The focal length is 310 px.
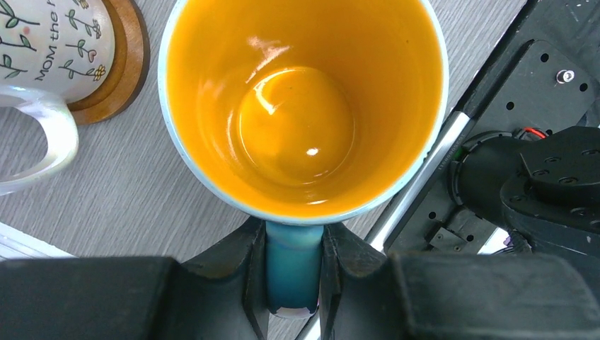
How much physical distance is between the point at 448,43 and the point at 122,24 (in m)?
0.227

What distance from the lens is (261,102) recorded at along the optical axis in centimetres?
14.1

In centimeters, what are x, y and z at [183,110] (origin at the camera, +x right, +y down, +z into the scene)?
(-3.5, -1.8, 9.2)

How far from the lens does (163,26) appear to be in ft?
0.686

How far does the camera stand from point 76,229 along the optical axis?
24.0 cm

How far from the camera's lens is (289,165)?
0.144 meters

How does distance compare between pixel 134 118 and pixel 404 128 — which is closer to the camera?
pixel 404 128

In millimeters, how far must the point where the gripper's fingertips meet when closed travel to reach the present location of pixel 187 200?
124

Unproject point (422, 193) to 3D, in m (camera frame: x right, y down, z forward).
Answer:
(0.100, 0.017, 0.247)

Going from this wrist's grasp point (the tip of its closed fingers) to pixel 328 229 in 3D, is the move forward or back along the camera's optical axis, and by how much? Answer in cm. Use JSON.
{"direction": "back", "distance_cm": 4.5}

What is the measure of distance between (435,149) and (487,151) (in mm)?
39

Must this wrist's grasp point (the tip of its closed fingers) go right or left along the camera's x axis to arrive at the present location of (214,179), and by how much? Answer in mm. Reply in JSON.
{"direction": "left", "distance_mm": 21}

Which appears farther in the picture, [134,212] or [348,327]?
[134,212]

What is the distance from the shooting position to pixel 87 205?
0.773ft

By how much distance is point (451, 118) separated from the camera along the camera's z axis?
0.782ft

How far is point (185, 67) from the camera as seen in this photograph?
3.65 inches

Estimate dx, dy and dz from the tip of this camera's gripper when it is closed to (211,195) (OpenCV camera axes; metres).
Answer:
(-0.067, 0.001, 0.090)

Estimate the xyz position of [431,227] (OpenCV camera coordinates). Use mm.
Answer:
(109, 45, 250)

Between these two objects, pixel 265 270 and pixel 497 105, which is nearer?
pixel 265 270

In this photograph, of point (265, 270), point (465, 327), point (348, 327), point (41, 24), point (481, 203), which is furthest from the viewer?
point (481, 203)

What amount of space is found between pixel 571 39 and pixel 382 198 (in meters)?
0.252

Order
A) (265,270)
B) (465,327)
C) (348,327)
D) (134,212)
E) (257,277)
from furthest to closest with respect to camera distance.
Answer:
(134,212) → (265,270) → (257,277) → (348,327) → (465,327)

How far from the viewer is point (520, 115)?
9.11 inches

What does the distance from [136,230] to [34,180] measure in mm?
95

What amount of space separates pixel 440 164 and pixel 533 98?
0.083 metres

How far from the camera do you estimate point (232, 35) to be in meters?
0.107

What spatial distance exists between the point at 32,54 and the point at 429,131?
172 millimetres
